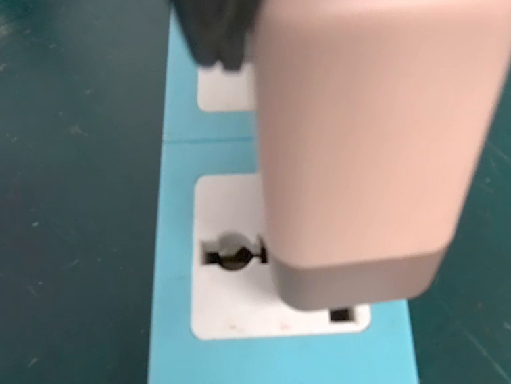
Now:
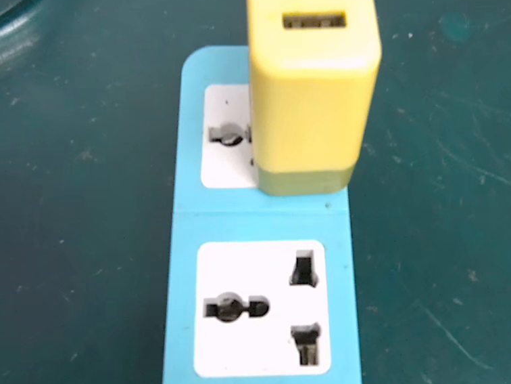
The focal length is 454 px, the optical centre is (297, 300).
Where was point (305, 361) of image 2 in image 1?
moved
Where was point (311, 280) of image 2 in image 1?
moved
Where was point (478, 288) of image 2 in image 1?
out of view
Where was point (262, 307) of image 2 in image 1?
moved
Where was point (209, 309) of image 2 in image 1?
moved
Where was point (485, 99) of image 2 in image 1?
out of view
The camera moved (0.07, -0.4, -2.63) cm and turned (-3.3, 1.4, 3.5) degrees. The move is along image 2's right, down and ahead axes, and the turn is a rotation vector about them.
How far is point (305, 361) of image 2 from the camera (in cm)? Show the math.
Same point in image 1: it moved, so can't triangulate
Depth by eye ~ 10.4 cm
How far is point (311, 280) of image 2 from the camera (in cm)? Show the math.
Same point in image 1: it moved, so can't triangulate
Depth by eye ~ 11.1 cm
